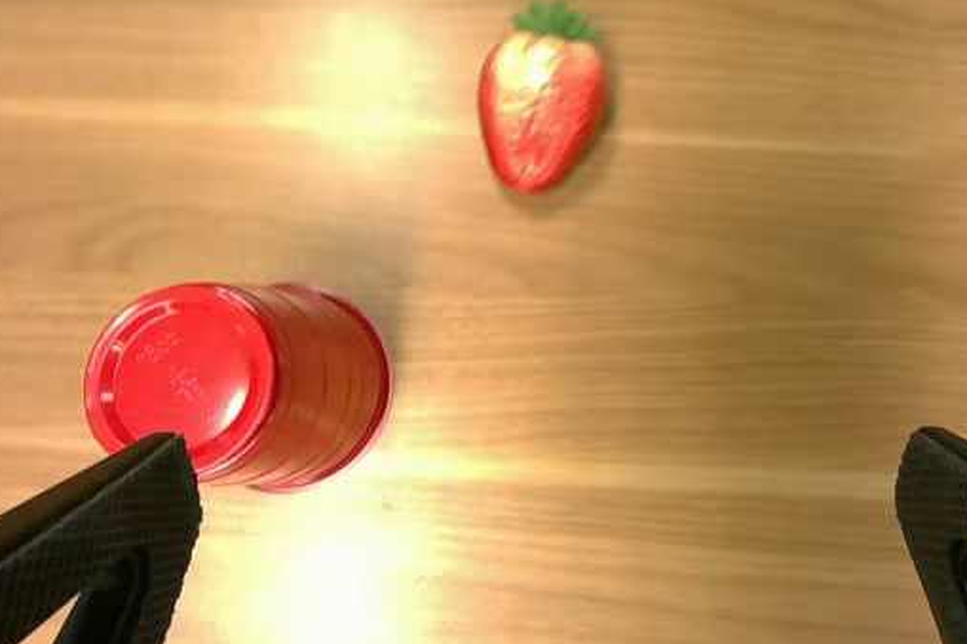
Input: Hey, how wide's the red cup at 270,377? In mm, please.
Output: 64 mm
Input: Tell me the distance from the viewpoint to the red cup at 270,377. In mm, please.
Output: 236 mm
